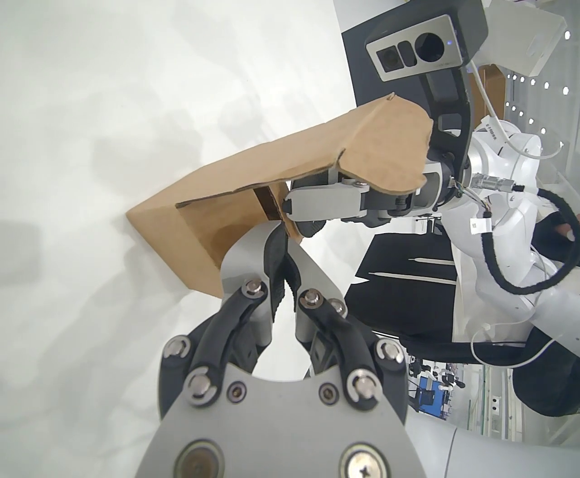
1. From the camera's point of view, which is nearer: the spot at (334, 312) or the spot at (209, 22)?
the spot at (334, 312)
2. Tell me how far into the scene the spot at (383, 306) sits, measured from the camera.
~0.709 meters
3. Quick one: the spot at (463, 369) or the spot at (418, 195), which is farther out from the camera?
the spot at (463, 369)
4. Pick the nearer of the spot at (399, 443) and the spot at (518, 207).
the spot at (399, 443)
5. What's the 3D distance the spot at (518, 207) to the spot at (463, 369)?
~7.307 meters
6. Q: distance between the spot at (383, 306) and the spot at (334, 312)?
~0.729 meters
